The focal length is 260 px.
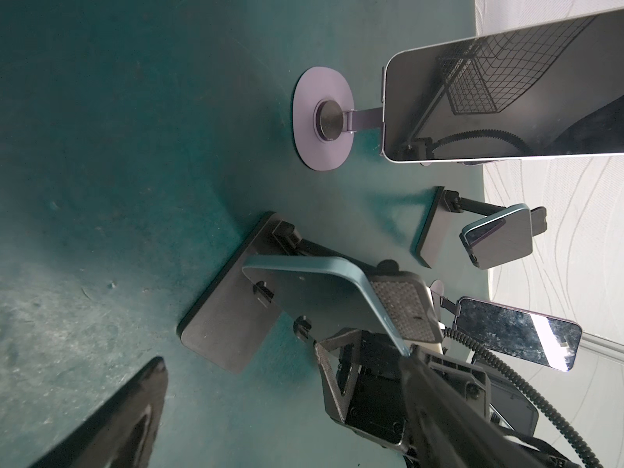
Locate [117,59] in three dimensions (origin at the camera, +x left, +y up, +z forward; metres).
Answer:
(0.103, 0.087, 0.126)

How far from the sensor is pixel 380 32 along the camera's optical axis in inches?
10.79

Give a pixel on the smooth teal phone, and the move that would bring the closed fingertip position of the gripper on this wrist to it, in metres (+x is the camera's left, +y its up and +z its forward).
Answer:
(317, 291), offset (-0.014, 0.019, 0.047)

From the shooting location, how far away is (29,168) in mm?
110

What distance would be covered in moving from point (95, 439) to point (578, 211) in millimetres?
752

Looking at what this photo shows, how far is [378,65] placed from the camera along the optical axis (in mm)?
281

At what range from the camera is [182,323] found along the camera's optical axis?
0.18 metres

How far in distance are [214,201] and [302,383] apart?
0.21 meters

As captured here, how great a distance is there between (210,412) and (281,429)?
0.320ft

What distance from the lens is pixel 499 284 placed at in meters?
0.82

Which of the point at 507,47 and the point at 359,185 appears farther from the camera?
the point at 359,185

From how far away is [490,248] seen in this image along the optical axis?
398 millimetres

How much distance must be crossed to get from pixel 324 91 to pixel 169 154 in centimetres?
14.5

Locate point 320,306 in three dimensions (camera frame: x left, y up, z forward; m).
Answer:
(-0.004, -0.040, 0.160)

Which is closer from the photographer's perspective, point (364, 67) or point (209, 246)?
point (209, 246)

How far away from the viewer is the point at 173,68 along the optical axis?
0.14 m

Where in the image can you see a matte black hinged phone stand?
[221, 328]

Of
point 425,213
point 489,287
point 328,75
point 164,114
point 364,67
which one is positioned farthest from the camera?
point 489,287

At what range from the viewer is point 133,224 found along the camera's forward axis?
14.5 cm
